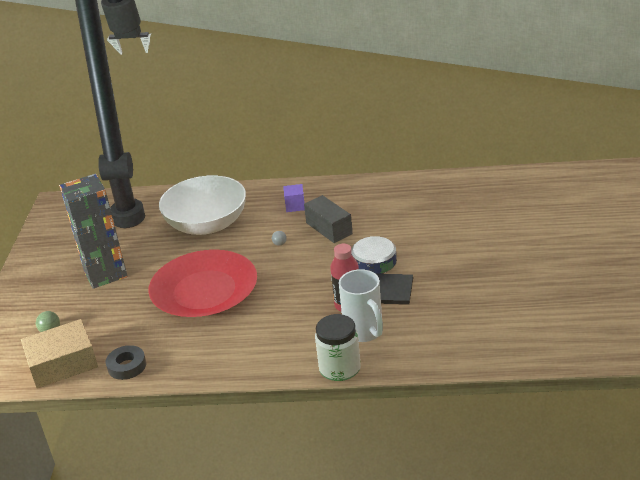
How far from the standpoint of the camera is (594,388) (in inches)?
63.89

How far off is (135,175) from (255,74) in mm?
947

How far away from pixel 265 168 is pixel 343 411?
1404 millimetres

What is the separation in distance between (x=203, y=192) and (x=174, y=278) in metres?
0.27

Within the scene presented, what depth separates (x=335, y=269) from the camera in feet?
5.76

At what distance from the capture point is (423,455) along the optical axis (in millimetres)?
2685

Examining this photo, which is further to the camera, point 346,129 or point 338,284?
point 346,129

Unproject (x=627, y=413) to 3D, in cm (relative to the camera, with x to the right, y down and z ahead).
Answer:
(84.2, 47.5, 274.1)

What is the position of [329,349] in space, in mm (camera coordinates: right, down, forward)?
(15, 176, 1610)

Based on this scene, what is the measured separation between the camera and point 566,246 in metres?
1.90

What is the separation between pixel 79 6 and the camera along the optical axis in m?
1.90

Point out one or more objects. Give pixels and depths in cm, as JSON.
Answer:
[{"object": "block", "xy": [294, 198], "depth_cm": 206.6}]

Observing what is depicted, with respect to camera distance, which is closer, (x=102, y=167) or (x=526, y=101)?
(x=102, y=167)

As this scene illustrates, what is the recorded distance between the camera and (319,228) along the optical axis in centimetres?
200.2

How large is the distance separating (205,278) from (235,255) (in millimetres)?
74

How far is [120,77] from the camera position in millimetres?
4803

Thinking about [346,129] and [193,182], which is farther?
[346,129]

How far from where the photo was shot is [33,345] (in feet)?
5.66
